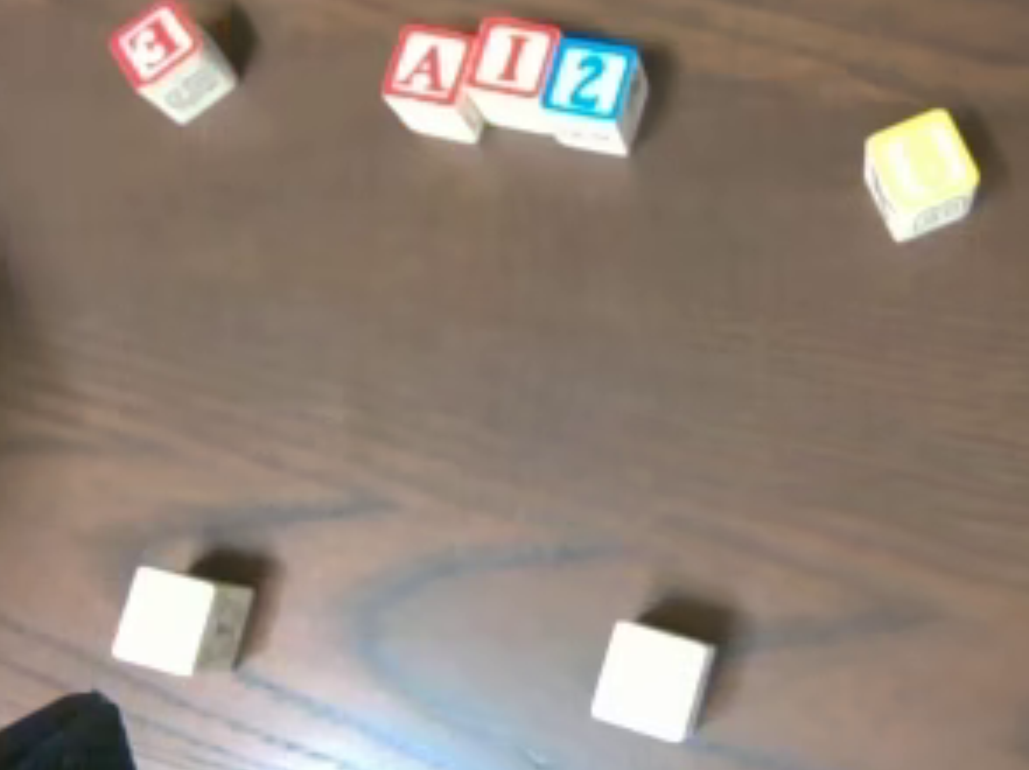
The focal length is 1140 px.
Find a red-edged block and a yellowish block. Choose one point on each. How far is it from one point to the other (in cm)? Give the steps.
Red-edged block: pixel (169, 57), depth: about 43.6 cm
Yellowish block: pixel (925, 176), depth: about 38.0 cm
Difference across the image: about 28.4 cm
Depth difference = 43.6 - 38.0 = 5.6 cm
Total distance = sqrt(difference across the image^2 + depth difference^2) = sqrt(28.4^2 + 5.6^2) = 28.9 cm
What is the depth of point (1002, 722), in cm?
36.4
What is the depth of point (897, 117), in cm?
41.9
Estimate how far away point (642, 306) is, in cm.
41.6
